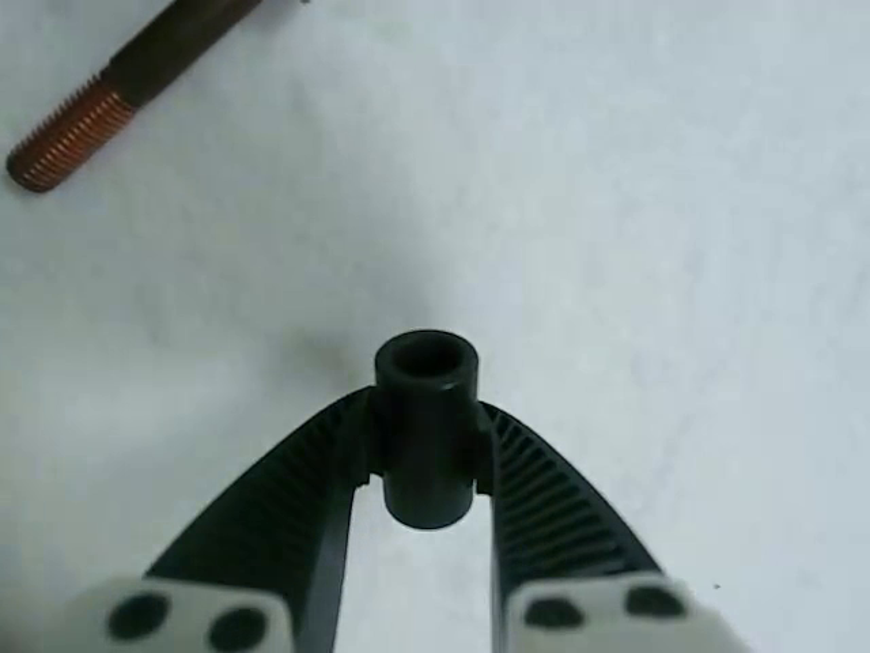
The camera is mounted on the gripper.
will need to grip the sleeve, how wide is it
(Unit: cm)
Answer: 2.2 cm.
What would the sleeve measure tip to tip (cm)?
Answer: 4.2 cm.
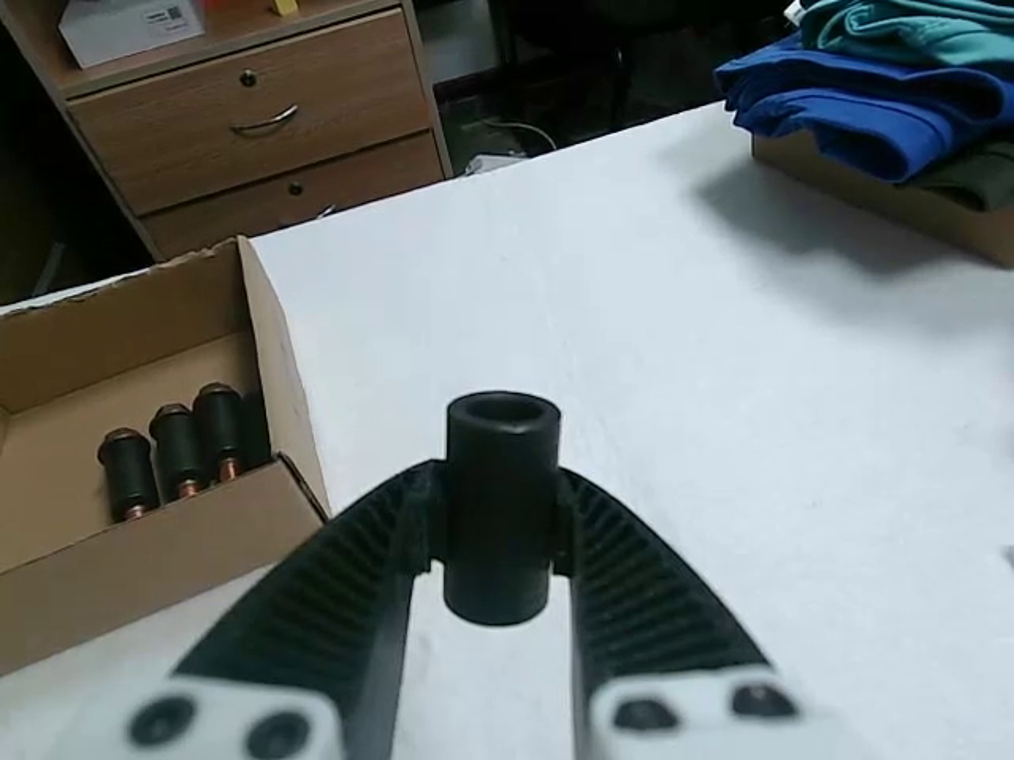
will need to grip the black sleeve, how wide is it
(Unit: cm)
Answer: 2.0 cm.
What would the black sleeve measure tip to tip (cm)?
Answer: 4.3 cm.
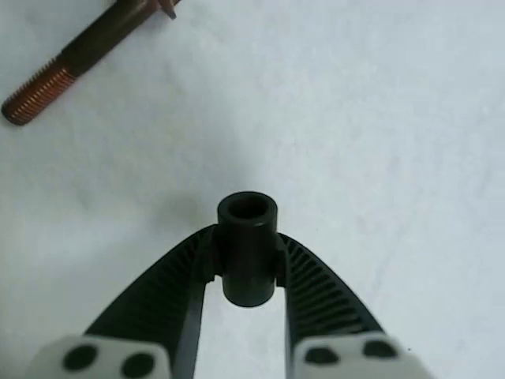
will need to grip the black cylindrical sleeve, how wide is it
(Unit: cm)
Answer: 2.2 cm.
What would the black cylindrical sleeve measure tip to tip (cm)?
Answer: 4.2 cm.
